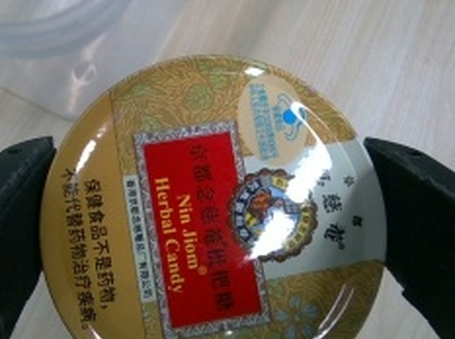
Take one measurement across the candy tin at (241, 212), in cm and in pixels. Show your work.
Actual size ≈ 6.5 cm
Opposite edges: (43, 212), (383, 212)
Apparent size = 383 - 43 = 340 px
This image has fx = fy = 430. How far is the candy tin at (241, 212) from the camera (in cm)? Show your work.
Distance = focal length · actual size / apparent size = 430 · 6.5 / 340 = 8.2 cm
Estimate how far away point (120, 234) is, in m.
0.08
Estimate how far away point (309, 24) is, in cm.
23.5
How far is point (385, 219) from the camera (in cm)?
8.1
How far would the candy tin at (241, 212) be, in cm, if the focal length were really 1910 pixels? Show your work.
Distance = focal length · actual size / apparent size = 1910 · 6.5 / 340 = 36.5 cm
